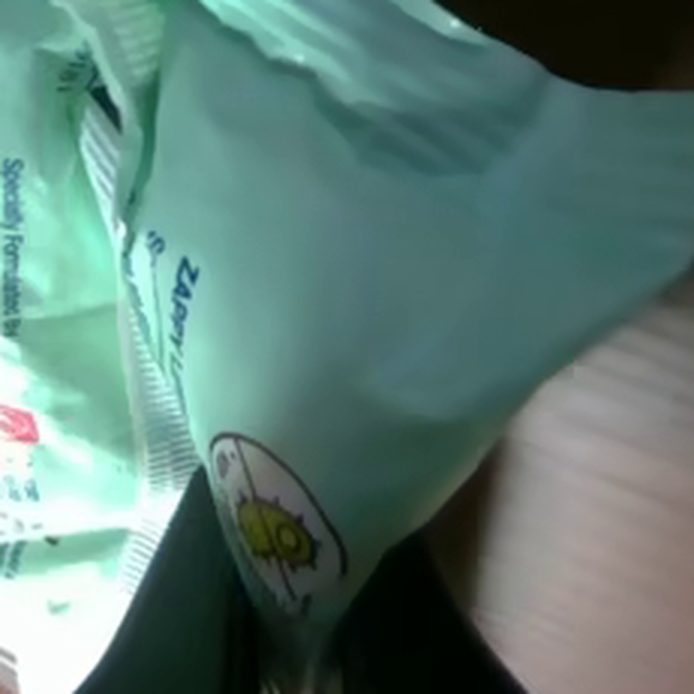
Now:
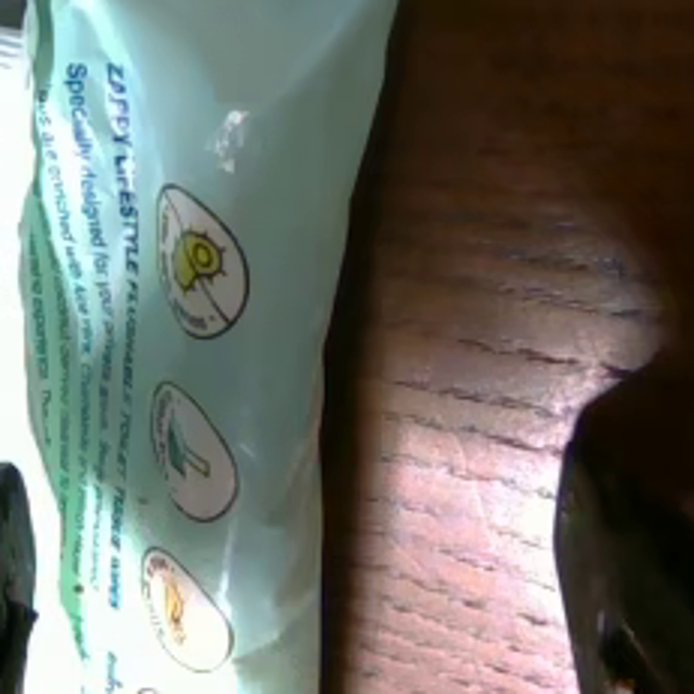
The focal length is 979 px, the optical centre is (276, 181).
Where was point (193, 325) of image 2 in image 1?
moved
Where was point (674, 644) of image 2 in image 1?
on the gripper
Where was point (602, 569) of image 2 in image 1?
on the gripper
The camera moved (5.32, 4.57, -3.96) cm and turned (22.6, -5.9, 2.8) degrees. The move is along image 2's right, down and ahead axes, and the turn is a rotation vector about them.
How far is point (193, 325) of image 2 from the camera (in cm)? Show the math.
In image 1: it moved, so can't triangulate
Depth by eye ~ 8.1 cm
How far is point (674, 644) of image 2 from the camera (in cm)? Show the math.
In image 1: it moves with the camera, so can't triangulate
Depth by eye ~ 6.8 cm
